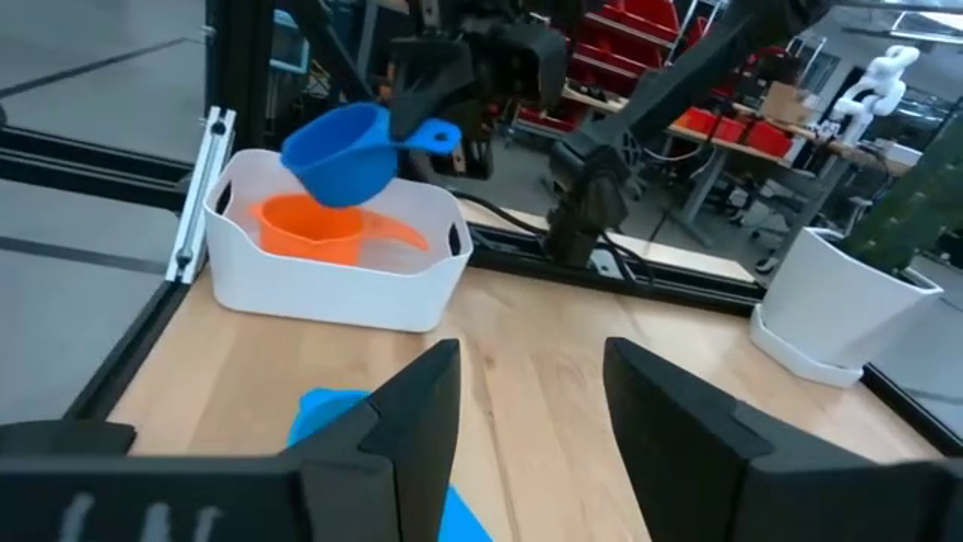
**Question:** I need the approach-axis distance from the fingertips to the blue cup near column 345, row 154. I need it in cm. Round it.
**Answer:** Around 21 cm to go.

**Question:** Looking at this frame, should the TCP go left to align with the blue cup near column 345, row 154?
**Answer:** yes

